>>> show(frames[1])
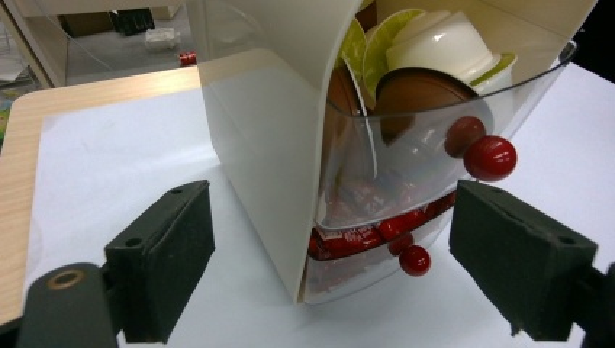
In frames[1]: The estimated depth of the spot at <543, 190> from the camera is 12 inches.
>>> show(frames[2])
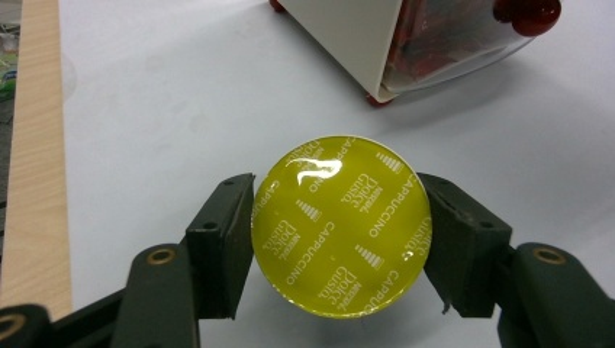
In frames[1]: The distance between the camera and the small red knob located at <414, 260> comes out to 7 inches.
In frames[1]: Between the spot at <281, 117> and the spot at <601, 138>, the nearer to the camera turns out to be the spot at <281, 117>.
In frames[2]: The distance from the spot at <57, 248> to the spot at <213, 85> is 5 inches.
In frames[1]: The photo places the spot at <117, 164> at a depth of 11 inches.
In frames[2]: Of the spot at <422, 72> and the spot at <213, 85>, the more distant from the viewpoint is the spot at <213, 85>.
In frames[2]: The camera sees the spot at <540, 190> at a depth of 6 inches.
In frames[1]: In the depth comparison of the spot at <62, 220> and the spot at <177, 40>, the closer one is the spot at <62, 220>.
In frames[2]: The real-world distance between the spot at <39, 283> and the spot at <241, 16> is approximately 8 inches.
